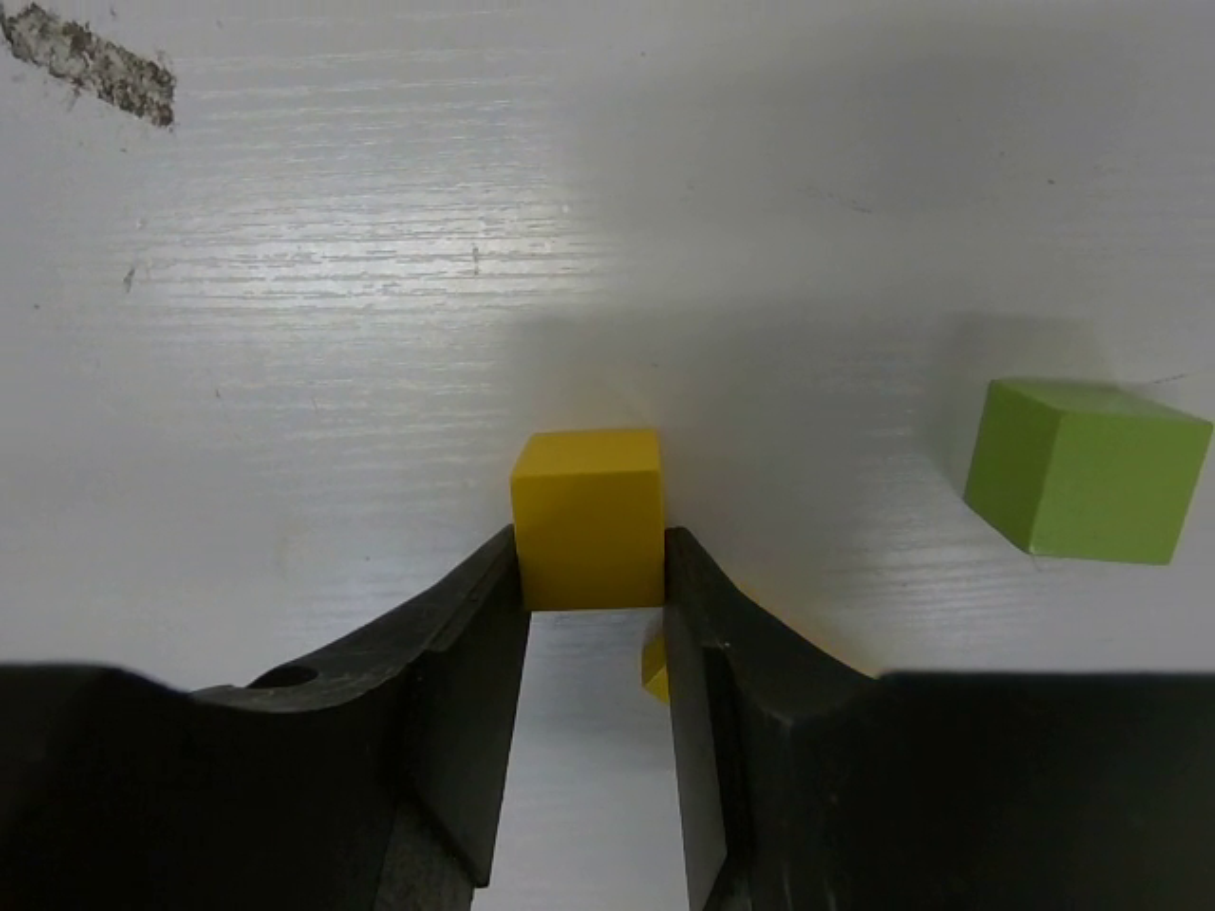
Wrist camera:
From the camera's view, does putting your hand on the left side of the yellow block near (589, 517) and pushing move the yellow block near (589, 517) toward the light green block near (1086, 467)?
yes

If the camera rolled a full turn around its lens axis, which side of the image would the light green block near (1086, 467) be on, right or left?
right

